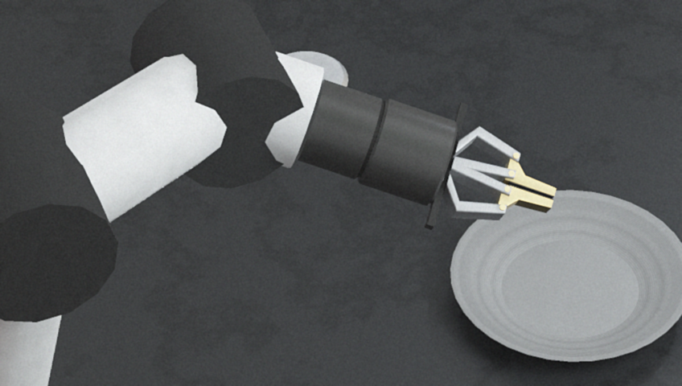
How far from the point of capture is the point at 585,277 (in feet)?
6.207

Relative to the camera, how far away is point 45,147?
1.413 m

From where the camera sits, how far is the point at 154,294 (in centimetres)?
190.3

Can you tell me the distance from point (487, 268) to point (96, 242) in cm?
57.5

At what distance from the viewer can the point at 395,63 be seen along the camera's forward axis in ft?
6.967

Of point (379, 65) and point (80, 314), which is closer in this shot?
point (80, 314)

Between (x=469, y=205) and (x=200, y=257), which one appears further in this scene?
(x=200, y=257)

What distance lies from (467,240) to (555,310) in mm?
103

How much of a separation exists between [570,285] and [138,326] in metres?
0.379

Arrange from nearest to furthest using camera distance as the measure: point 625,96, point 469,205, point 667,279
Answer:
point 469,205, point 667,279, point 625,96

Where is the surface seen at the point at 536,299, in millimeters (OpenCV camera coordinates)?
(170, 93, 1874)

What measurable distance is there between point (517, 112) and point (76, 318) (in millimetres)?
475

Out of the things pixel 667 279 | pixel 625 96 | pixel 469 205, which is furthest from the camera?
pixel 625 96

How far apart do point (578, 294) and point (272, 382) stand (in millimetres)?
280

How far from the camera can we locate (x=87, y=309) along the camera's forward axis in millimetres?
1893

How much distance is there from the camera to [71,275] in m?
1.412

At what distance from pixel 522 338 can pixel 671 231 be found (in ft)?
0.589

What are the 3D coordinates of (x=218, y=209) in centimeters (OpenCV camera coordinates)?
(-11.3, 1.5, 198.0)

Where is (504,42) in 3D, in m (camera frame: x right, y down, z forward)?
(0.163, -0.150, 2.140)

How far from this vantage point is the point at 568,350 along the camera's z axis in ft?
5.958

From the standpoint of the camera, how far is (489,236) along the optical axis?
191.7cm

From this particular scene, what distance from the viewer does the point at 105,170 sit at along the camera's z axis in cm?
144.3
